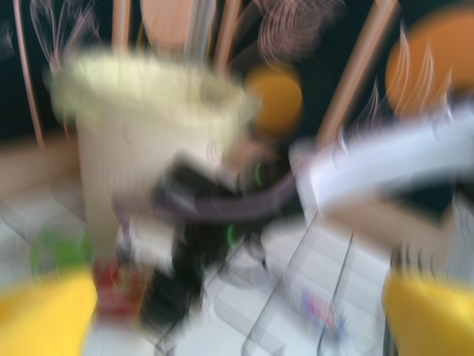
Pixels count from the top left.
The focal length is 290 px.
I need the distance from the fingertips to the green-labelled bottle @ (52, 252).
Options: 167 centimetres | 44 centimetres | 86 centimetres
44 centimetres
